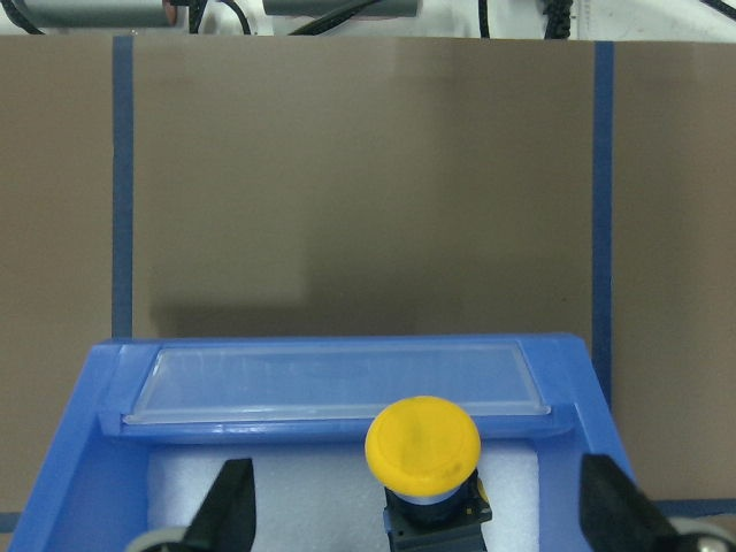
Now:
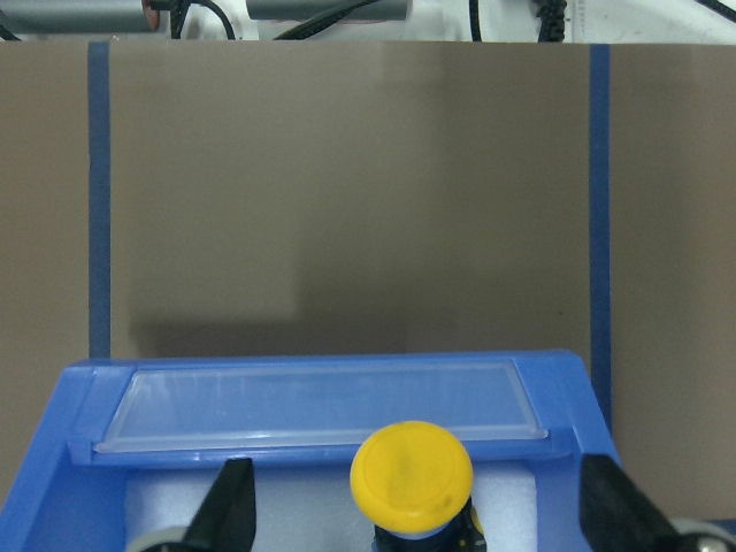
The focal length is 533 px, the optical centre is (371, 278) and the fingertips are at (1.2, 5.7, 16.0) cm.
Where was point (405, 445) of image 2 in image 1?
[417, 418]
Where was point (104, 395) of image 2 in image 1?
[131, 370]
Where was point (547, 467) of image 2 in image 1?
[550, 444]
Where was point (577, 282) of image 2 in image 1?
[580, 270]
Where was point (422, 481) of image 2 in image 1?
[433, 449]
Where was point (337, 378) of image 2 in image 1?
[351, 358]
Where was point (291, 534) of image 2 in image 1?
[306, 505]
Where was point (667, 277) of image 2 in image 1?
[667, 266]
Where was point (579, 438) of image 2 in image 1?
[580, 414]
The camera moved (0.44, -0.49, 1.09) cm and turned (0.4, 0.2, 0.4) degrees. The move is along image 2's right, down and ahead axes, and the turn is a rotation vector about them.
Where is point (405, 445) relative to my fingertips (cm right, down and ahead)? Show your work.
Same point in image 1: (417, 418)
Lens distortion: small
With the camera's turn undone = (417, 418) rotated by (-0.4, -0.2, -0.4) degrees = (416, 422)
Parallax in y = 422 - 445 = -23 px
Pixels from centre = 422 - 278 = 144 px
Depth = (focal length × move down - pixels from centre × move ahead) / parallax = (533 × (-0.49) - 144 × 1.09) / (-23) = (-261.17 - 156.96) / (-23) = -418.13 / (-23) = 18.2 cm
Right of the camera = (x - centre x) × depth / focal length = (405 - 371) × 18.2 / 533 = 1.2 cm
Down from the camera = (y - centre y) × depth / focal length = (445 - 278) × 18.2 / 533 = 5.7 cm
Offset = (right, down, depth) - fingertips = (1.2, 5.7, 18.2) - (1.2, 5.7, 16.0) = (0.0, 0.0, 2.2) cm
Would closing now pinch that exact spot? no
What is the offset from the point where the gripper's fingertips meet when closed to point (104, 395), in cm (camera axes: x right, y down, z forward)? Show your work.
Same point in image 1: (131, 370)
Lens distortion: small
With the camera's turn undone = (131, 370) rotated by (-0.4, -0.2, -0.4) degrees = (129, 376)
Parallax in x = 129 - 104 = 25 px
Pixels from centre = 129 - 371 = -242 px
Depth = (focal length × move right - pixels from centre × move ahead) / parallax = (533 × 0.44 - (-242) × 1.09) / 25 = (234.52 - (-263.78)) / 25 = 498.3 / 25 = 19.9 cm
Right of the camera = (x - centre x) × depth / focal length = (104 - 371) × 19.9 / 533 = -10.0 cm
Down from the camera = (y - centre y) × depth / focal length = (395 - 278) × 19.9 / 533 = 4.4 cm
Offset = (right, down, depth) - fingertips = (-10.0, 4.4, 19.9) - (1.2, 5.7, 16.0) = (-11.2, -1.3, 3.9) cm
Would closing now pinch that exact spot? no
